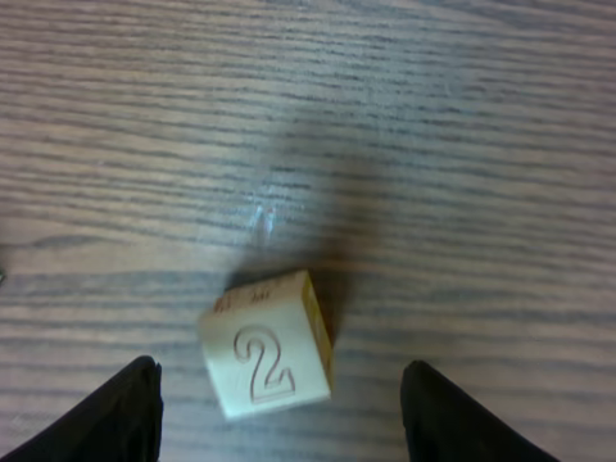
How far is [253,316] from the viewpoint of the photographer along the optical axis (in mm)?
107

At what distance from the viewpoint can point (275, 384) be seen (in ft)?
0.359

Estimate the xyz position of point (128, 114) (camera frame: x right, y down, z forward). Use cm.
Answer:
(-5.8, -3.8, 13.2)

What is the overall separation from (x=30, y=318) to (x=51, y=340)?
1.1cm

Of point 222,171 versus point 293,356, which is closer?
point 293,356

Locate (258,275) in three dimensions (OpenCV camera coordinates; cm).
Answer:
(-1.6, 1.5, 13.7)

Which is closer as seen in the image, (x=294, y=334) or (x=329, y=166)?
(x=294, y=334)

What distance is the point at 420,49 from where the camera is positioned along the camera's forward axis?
4.92 inches

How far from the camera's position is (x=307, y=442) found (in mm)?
143

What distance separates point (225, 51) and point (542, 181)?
10.5cm

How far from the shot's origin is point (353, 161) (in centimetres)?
13.0

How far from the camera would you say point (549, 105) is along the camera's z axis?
12.5 cm

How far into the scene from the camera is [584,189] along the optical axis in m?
0.128

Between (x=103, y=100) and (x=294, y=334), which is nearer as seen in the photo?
(x=294, y=334)

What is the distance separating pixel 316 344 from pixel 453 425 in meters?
0.045

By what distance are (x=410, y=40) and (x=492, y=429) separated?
0.106 metres

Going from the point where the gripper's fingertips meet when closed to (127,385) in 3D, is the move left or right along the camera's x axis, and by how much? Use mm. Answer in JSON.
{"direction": "left", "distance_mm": 30}

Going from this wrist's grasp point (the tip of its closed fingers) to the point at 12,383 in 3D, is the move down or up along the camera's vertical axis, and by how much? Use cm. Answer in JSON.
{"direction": "down", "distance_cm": 2.2}

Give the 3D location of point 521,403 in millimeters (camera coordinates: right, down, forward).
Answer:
(69, 56, 137)

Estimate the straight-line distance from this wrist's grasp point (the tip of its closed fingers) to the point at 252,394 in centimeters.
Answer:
2.1

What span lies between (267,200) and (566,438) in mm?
124

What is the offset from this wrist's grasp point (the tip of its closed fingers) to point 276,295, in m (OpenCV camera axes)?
(-0.004, -0.017, 0.017)

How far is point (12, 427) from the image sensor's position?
5.90 inches

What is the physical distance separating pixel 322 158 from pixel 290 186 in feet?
0.044

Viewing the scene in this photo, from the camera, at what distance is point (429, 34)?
12.4 centimetres
